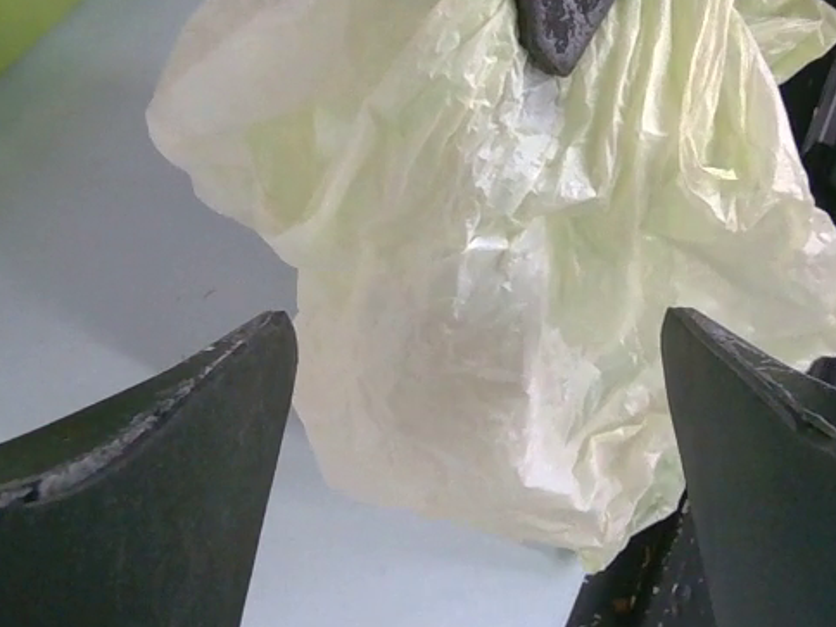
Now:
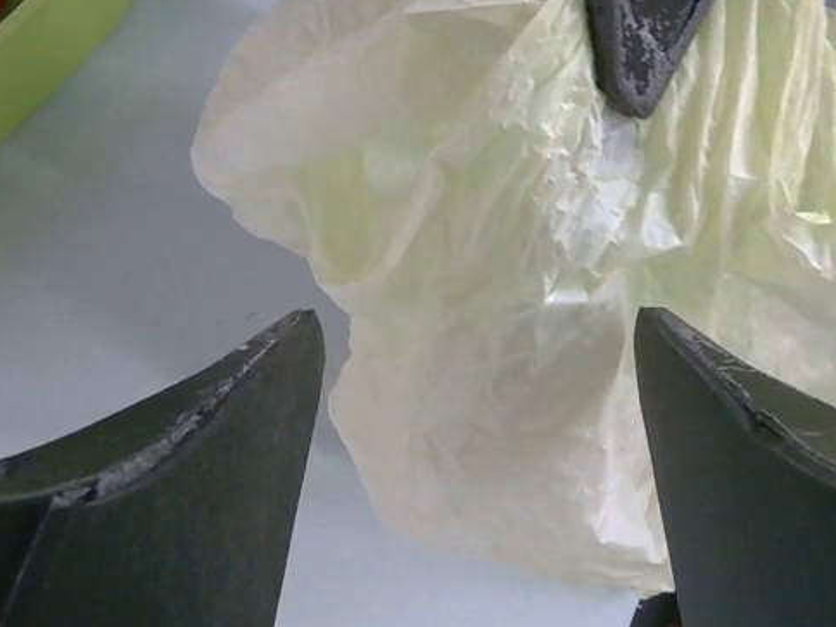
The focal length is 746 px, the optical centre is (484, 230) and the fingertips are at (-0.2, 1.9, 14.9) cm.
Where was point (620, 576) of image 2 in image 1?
[551, 528]
